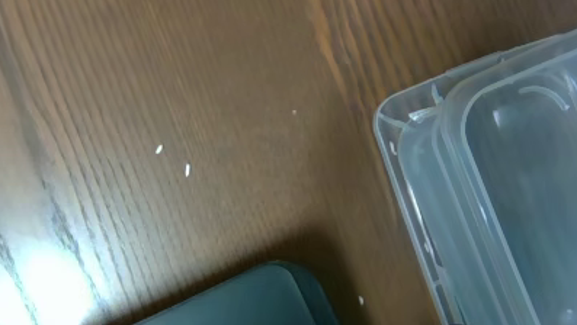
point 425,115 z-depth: 30.8 centimetres.
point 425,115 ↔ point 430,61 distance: 3.5 centimetres.
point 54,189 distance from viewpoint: 27.6 centimetres.
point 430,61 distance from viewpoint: 31.4 centimetres.
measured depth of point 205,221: 28.9 centimetres.
